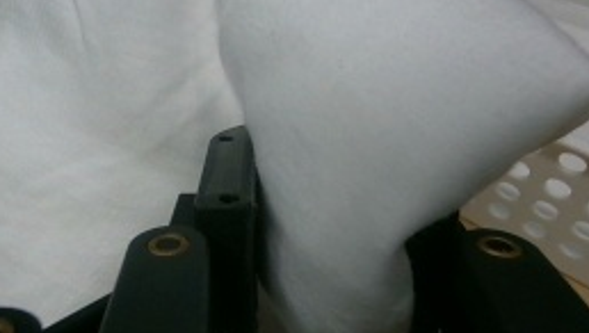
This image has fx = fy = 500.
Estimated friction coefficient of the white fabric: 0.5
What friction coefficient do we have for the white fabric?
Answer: 0.5
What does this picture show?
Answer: It's a close-up of a black gripper with white fabric between its fingers.
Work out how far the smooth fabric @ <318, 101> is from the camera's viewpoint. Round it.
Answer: approximately 8 centimetres
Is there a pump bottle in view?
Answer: No, no pump bottle.
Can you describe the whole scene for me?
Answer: A black gripper is at the bottom of the frame, with white fabric bunched up between its fingers. More white fabric fills the left side. On the right there's a light-coloured surface with rows of round holes.
